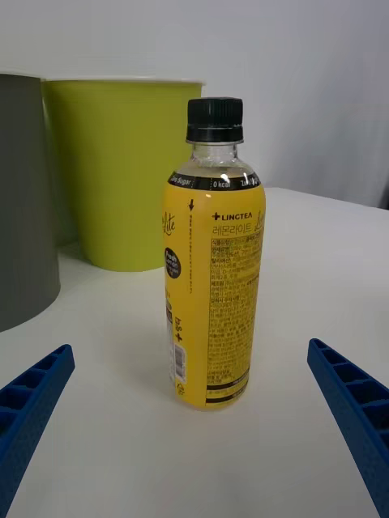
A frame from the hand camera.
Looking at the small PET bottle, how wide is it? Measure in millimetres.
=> ~59 millimetres
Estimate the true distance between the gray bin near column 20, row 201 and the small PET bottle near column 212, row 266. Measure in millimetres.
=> ~204 millimetres
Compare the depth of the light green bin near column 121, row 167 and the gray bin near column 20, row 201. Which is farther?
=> The light green bin
